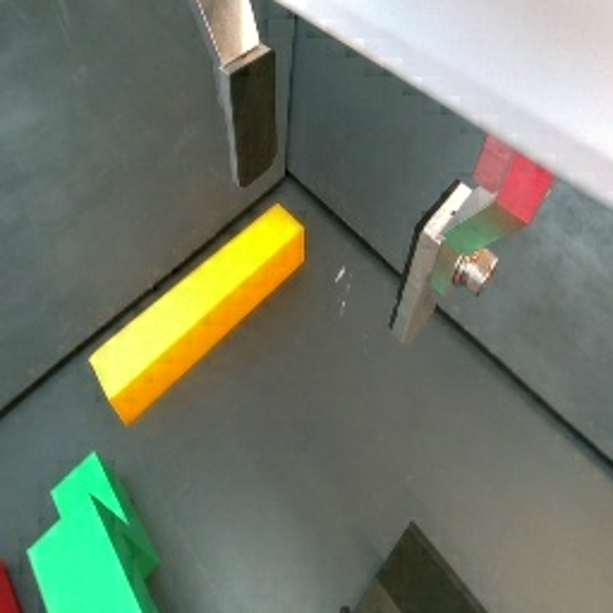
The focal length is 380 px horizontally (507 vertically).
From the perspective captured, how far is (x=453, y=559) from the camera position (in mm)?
260

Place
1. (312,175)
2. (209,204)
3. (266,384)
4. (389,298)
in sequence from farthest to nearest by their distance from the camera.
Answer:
(312,175)
(209,204)
(389,298)
(266,384)

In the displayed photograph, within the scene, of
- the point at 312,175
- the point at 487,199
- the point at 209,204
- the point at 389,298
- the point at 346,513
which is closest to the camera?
the point at 487,199

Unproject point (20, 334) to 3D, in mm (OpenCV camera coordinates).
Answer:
(-231, 15, 307)

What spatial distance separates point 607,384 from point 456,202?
0.846 ft

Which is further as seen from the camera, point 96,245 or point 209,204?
point 209,204

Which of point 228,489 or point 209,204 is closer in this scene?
point 228,489

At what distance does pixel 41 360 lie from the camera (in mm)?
316

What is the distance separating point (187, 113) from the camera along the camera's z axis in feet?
1.201

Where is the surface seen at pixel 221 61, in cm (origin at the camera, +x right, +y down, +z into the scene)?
(-2.7, -6.5, 12.9)

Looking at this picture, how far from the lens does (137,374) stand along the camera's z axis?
0.286m

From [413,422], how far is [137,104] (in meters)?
0.319

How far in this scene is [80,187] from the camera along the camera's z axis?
12.67 inches

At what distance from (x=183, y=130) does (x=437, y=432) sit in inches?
12.25

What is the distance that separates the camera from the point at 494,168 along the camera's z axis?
0.322 feet

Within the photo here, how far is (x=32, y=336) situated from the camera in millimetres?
311

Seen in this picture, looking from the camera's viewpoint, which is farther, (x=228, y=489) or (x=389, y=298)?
(x=389, y=298)

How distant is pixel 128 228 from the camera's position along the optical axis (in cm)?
34.7

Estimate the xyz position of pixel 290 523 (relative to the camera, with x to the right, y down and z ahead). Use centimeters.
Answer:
(-0.6, 11.6, 27.1)

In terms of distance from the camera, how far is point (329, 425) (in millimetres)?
305

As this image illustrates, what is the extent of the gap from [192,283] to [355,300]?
151 millimetres

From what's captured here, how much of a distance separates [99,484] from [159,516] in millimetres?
52

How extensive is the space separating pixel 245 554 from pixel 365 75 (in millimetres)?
325
